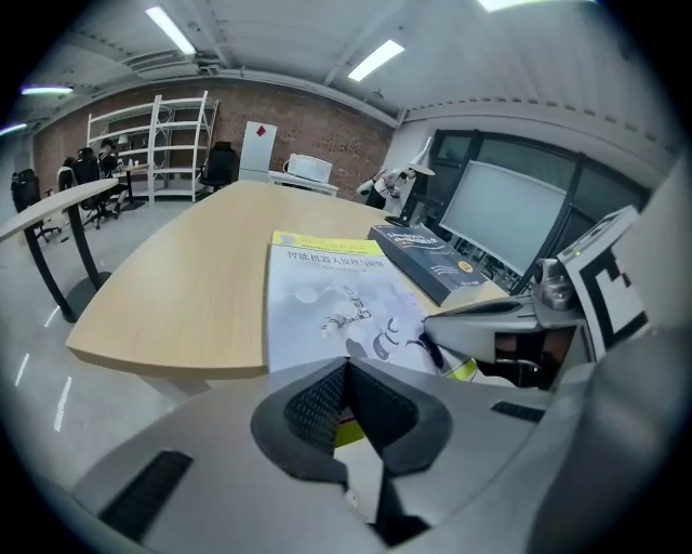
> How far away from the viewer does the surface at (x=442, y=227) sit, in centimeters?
253.7 cm
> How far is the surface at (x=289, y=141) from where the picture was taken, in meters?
2.656 m
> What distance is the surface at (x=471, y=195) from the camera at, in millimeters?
2000 mm
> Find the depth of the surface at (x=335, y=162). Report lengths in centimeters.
320.5 cm
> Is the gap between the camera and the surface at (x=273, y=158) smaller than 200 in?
yes
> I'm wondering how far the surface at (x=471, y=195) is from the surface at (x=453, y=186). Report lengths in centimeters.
34.8 cm
